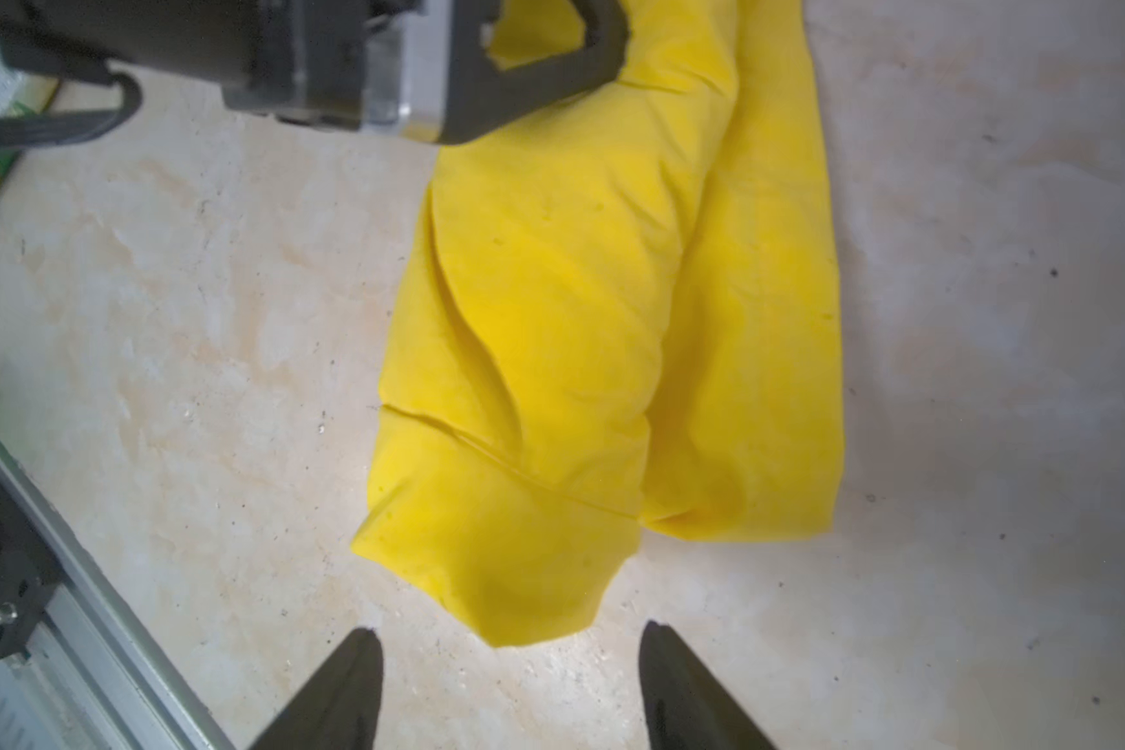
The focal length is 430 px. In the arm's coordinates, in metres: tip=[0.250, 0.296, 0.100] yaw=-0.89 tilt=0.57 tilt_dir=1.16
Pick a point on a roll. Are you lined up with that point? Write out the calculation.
Roll: pixel (606, 344)
Spot straight below the gripper: (559, 581)
Offset right in the picture ≈ 0.013 m
Offset up in the picture ≈ 0.060 m
Picture right, in the arm's axes = (cos(yaw), sin(yaw)) = (cos(-0.89), sin(-0.89)) = (0.629, -0.777)
Picture up, in the arm's axes = (-sin(yaw), cos(yaw)) = (0.777, 0.629)
Move = offset right × picture right + offset up × picture up = 0.013 × (0.629, -0.777) + 0.060 × (0.777, 0.629) = (0.055, 0.028) m
Target = tip + move = (0.250, 0.296) + (0.055, 0.028) = (0.305, 0.324) m
Distance to move = √(0.055² + 0.028²) = 0.062 m
Lined up (within 0.02 m)? 0.062 ≥ 0.02, so no
